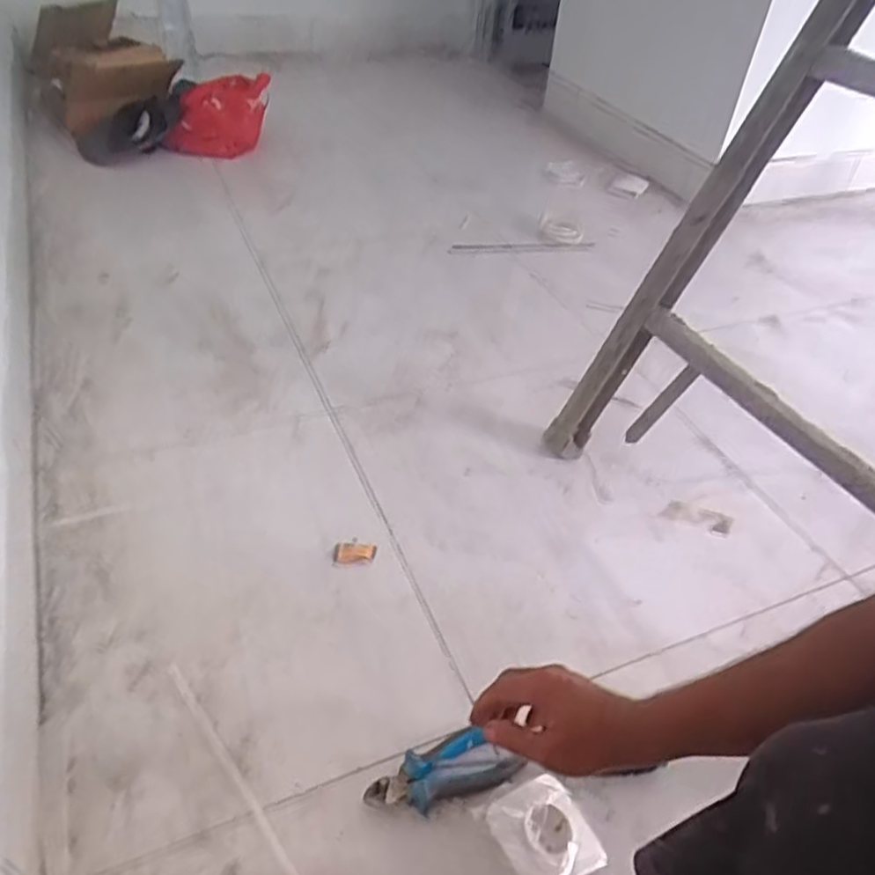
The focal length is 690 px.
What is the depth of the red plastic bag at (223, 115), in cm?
173.3
